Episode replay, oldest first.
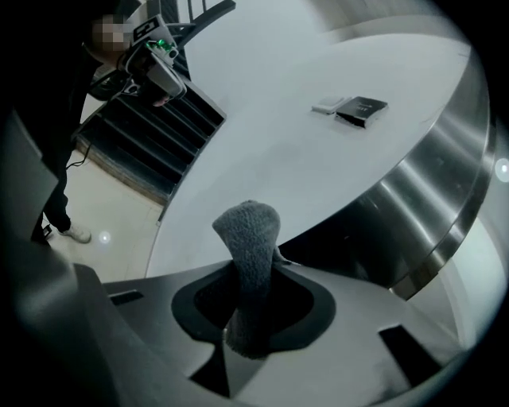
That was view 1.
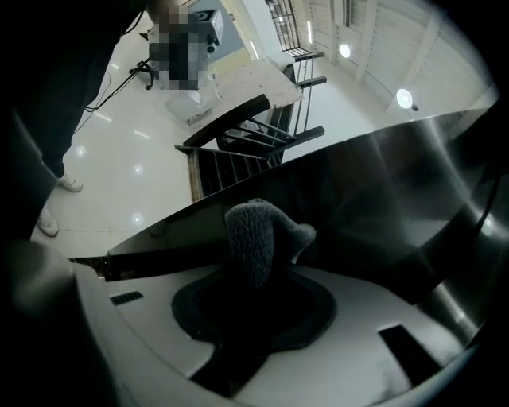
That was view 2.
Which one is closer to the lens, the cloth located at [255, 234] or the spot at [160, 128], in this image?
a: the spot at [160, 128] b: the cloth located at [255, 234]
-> b: the cloth located at [255, 234]
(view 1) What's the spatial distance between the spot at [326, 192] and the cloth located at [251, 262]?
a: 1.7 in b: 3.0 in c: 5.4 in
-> c: 5.4 in
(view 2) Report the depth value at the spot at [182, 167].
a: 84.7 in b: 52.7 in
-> b: 52.7 in
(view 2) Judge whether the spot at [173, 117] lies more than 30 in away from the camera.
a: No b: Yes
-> b: Yes
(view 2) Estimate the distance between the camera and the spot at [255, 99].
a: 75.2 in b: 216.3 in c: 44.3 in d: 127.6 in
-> c: 44.3 in
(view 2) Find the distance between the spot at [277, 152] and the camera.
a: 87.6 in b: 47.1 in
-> a: 87.6 in
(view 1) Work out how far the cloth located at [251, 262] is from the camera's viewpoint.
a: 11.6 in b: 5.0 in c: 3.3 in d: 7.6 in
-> c: 3.3 in
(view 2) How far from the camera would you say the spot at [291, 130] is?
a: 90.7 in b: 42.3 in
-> a: 90.7 in
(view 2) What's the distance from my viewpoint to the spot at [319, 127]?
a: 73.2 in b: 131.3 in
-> a: 73.2 in
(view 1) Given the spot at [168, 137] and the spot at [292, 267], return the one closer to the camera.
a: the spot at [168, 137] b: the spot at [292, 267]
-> b: the spot at [292, 267]
